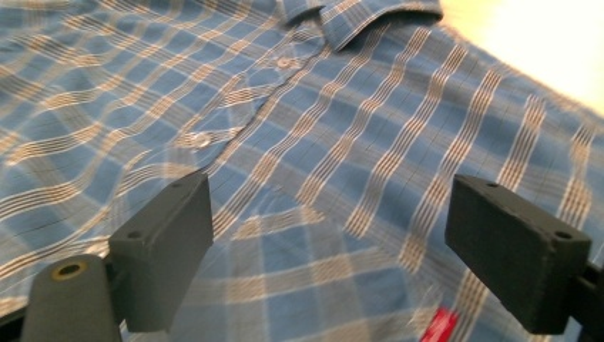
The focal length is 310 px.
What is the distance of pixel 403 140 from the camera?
8.30 inches

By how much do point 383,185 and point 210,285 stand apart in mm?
115

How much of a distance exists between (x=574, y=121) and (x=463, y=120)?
3.02 inches

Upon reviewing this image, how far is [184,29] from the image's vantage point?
0.29m

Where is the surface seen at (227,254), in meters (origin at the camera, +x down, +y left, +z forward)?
(0.046, 0.041, 0.170)

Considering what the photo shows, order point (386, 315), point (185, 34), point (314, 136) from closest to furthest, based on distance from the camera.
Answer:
point (386, 315), point (314, 136), point (185, 34)

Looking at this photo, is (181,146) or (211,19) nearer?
(181,146)

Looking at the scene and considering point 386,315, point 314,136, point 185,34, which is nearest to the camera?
point 386,315

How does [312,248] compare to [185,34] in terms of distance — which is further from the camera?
[185,34]

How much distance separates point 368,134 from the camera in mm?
215

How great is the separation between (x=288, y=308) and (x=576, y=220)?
0.547ft

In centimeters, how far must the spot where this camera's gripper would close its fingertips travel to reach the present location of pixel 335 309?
7.5

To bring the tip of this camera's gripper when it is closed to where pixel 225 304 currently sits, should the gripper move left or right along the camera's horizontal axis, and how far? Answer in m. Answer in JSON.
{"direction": "left", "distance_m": 0.047}

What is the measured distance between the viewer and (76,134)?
22.4 cm

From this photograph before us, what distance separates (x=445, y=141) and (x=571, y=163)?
7.7 cm

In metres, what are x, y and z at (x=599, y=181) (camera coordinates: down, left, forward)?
(0.007, -0.180, 0.187)

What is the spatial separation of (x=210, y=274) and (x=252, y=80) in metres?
0.15

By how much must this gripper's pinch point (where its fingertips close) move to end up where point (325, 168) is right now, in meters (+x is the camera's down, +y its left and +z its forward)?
(-0.008, -0.007, 0.088)

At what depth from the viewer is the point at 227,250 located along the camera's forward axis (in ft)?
0.56

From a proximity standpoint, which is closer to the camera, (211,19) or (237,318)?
(237,318)

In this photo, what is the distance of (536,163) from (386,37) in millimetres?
147

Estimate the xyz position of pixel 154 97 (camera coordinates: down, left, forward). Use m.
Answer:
(-0.058, 0.116, 0.244)

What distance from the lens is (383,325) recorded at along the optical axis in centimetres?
14.8

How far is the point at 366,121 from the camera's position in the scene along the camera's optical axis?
8.69 inches

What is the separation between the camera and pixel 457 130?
212 mm

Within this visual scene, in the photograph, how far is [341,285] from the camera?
6.24 inches

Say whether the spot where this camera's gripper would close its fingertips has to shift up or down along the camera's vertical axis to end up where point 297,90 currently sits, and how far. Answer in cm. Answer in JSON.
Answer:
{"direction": "up", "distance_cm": 6.8}
